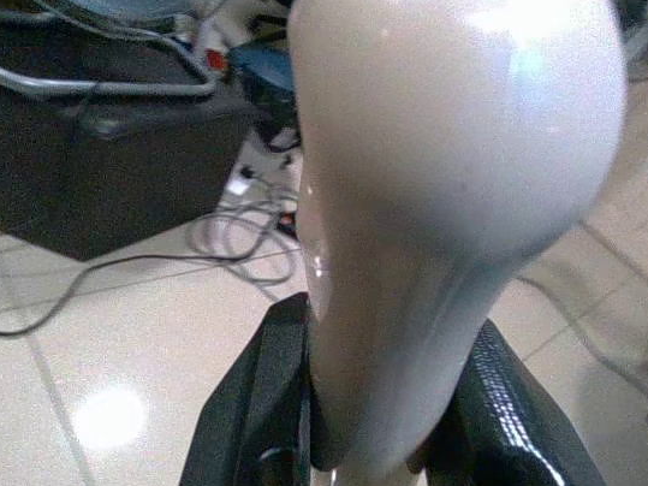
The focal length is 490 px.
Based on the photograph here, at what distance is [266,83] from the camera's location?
1126 mm

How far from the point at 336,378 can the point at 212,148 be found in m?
0.955

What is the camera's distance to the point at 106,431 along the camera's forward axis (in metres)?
0.699

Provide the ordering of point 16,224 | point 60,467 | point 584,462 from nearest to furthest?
point 584,462
point 60,467
point 16,224

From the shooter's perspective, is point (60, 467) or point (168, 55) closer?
point (60, 467)

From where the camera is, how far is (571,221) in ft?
0.191

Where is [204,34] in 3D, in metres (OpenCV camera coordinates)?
(-0.281, -0.490, 1.159)

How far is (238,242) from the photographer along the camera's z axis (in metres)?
1.098

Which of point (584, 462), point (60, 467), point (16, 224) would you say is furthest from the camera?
point (16, 224)

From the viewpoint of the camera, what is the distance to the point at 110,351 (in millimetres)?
787

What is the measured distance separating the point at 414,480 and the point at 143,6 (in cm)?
85.8

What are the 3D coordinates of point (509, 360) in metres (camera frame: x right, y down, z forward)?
(0.025, 0.016, 0.066)

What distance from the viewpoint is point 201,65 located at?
964 millimetres

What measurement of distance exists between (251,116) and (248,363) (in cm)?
98.5

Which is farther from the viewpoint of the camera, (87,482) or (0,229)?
(0,229)

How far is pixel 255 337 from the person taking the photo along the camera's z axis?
2.89 inches

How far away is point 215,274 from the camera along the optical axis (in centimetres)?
100.0

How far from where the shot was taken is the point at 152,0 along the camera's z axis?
2.539 feet

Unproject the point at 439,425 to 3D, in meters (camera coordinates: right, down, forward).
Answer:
(0.016, 0.025, 0.065)

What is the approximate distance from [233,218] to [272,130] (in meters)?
0.241

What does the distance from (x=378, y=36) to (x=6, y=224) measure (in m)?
0.961
